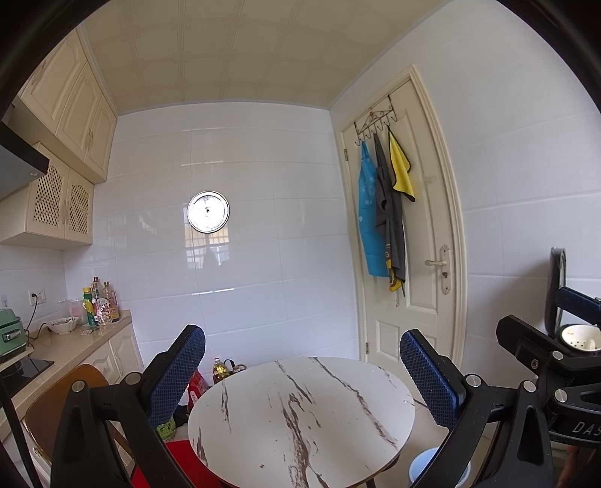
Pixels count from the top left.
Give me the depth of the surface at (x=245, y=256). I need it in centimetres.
150.1 cm
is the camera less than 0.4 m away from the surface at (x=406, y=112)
no
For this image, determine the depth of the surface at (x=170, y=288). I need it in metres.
1.312 m
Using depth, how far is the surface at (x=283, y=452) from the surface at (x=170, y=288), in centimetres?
130.5 cm
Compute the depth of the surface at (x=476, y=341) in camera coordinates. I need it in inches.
31.5 in
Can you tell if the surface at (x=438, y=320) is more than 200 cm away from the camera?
no
